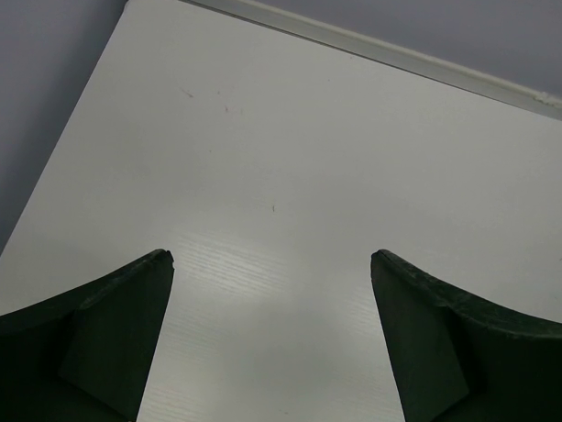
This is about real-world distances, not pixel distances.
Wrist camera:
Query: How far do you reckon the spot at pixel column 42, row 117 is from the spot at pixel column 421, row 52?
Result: Just about 511 mm.
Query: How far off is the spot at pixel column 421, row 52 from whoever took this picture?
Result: About 507 mm from the camera.
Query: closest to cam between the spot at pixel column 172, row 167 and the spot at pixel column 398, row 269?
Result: The spot at pixel column 398, row 269 is closest.
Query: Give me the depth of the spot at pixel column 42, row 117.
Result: Somewhere near 445 mm.
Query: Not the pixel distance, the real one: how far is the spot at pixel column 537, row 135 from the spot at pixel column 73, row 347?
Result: They're about 577 mm apart.
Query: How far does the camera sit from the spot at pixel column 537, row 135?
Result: 479 mm, roughly.
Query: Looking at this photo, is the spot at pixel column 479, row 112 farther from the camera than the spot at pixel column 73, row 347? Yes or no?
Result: yes
